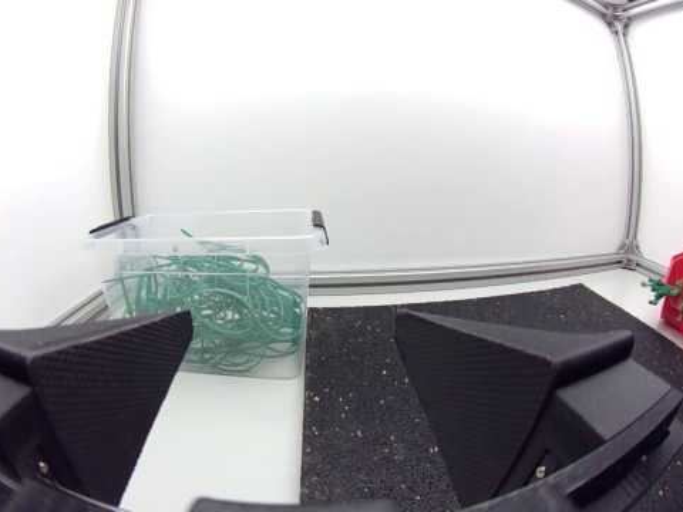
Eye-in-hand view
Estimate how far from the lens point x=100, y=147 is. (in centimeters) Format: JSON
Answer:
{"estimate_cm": 45.7}
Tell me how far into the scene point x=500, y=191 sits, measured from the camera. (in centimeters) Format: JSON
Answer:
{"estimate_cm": 64.2}
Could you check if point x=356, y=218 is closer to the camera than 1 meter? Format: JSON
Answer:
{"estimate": true}
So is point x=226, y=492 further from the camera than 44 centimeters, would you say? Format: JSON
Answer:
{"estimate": false}
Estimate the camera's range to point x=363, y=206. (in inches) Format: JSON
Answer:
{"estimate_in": 24.5}
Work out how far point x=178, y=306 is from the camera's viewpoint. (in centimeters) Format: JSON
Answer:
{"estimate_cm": 31.3}
